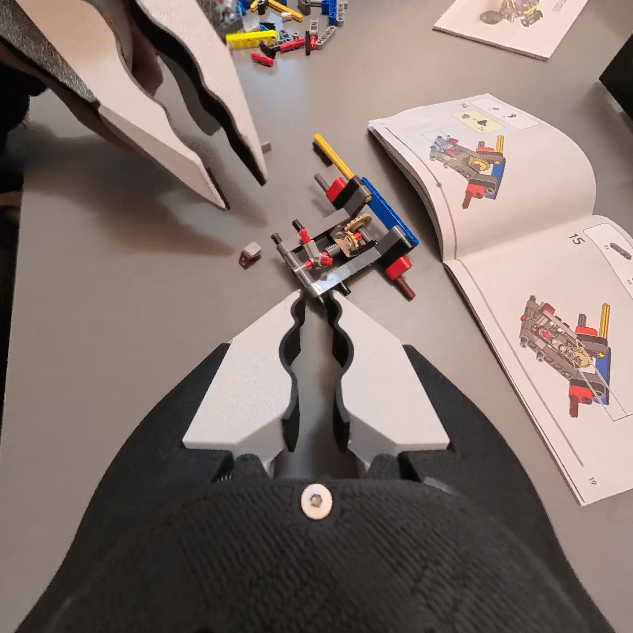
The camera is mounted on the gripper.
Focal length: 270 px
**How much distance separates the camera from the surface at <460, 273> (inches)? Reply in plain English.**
It's about 6.4 inches away.

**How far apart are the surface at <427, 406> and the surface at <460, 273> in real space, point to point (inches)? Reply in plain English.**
Straight line: 4.6 inches.

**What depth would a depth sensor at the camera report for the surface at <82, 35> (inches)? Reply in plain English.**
It's roughly 4.5 inches from the lens.

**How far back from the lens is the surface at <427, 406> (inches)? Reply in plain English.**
Roughly 2.8 inches.

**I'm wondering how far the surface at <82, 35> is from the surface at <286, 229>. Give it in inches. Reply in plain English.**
roughly 4.8 inches

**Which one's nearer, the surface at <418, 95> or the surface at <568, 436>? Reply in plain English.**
The surface at <568, 436> is closer.

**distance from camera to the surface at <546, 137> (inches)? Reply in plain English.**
Depth: 6.8 inches.

